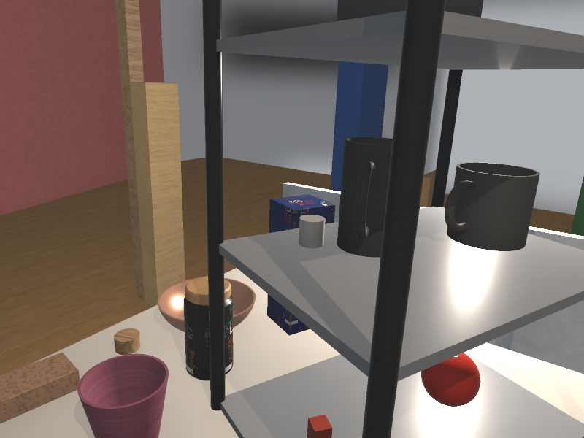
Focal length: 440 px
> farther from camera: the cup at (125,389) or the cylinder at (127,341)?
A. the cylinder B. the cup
A. the cylinder
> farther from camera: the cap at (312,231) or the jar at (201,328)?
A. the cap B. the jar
B. the jar
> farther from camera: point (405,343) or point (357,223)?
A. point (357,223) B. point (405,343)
A. point (357,223)
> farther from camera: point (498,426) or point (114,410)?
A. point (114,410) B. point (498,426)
B. point (498,426)
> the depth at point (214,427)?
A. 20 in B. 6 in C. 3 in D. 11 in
A. 20 in
